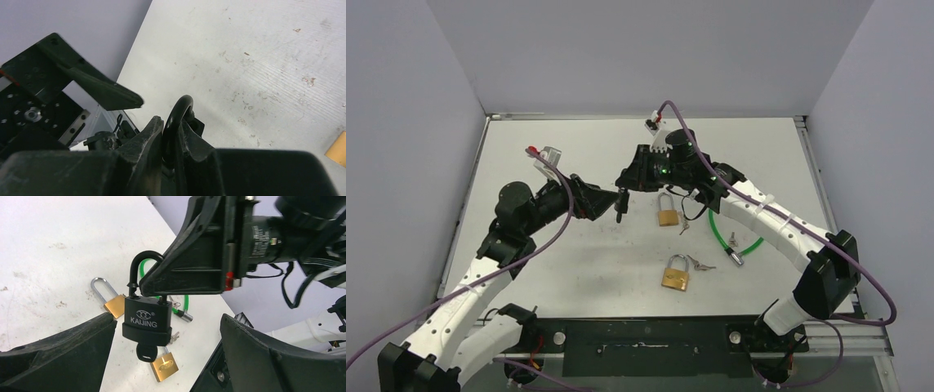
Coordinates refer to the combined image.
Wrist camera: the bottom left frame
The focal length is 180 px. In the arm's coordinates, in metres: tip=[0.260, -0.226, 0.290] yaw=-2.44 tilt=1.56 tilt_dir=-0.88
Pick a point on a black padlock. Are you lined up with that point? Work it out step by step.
Black padlock: pixel (147, 318)
Going straight down, the gripper lands at: (132, 339)
Error right in the picture ≈ 0.003 m
Error up in the picture ≈ 0.016 m
Picture right, in the arm's axes = (cos(yaw), sin(yaw)) = (cos(-2.44), sin(-2.44)) = (-0.764, -0.645)
Picture up, in the arm's axes = (-sin(yaw), cos(yaw)) = (0.645, -0.764)
Move = error right * picture right + error up * picture up = 0.003 * (-0.764, -0.645) + 0.016 * (0.645, -0.764) = (0.008, -0.014) m
Target = tip + move = (0.260, -0.226) + (0.008, -0.014) = (0.268, -0.240) m
Distance to move = sqrt(0.008^2 + (-0.014)^2) = 0.016 m
Lined up (within 0.02 m)? 0.016 < 0.02, so yes
